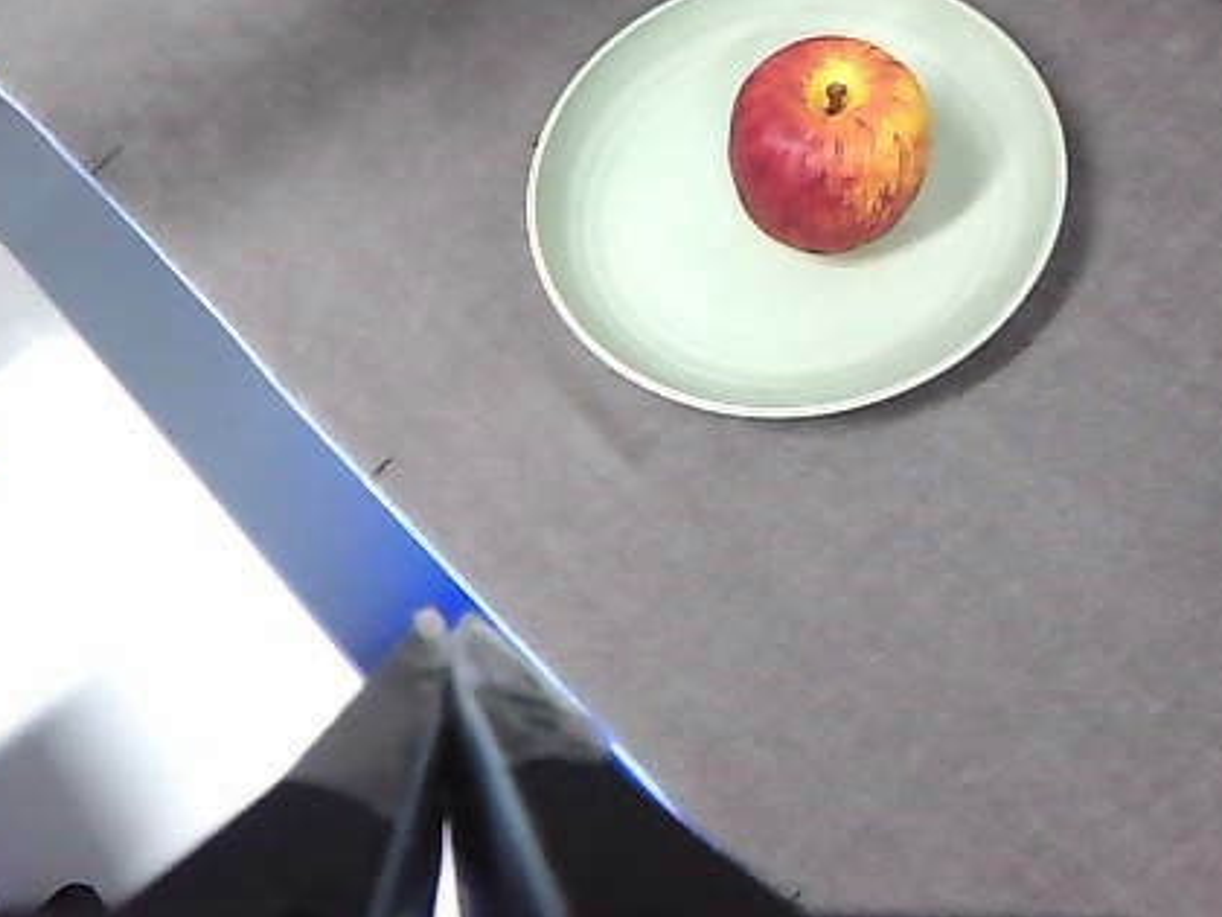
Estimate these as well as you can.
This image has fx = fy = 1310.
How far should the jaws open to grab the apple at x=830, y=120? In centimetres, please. ~6.7 centimetres
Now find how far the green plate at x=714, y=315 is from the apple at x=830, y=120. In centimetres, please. ~9.0 centimetres
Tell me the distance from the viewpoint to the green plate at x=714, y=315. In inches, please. ~20.2 inches
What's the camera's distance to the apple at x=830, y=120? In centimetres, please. ~45.5 centimetres
